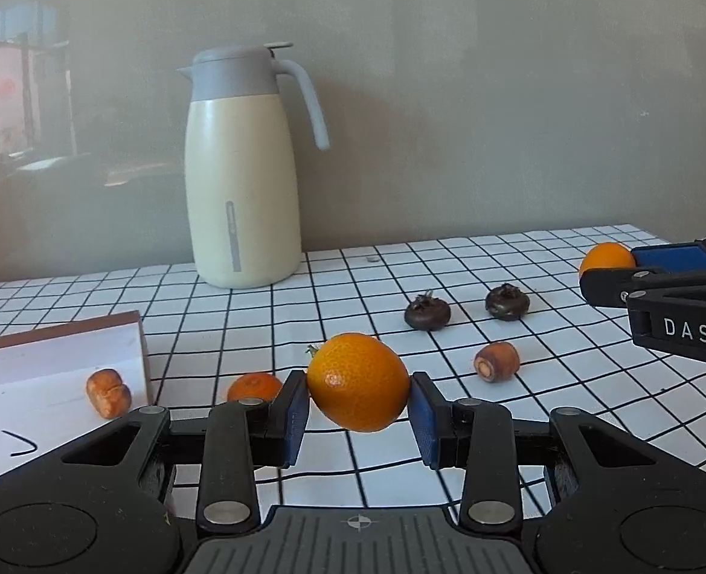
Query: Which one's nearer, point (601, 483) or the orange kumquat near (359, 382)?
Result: Point (601, 483)
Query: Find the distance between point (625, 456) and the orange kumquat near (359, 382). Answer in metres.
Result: 0.081 metres
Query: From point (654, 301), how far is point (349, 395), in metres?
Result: 0.107 metres
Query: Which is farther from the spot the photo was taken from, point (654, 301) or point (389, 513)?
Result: Point (654, 301)
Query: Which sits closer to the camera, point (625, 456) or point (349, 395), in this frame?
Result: Point (625, 456)
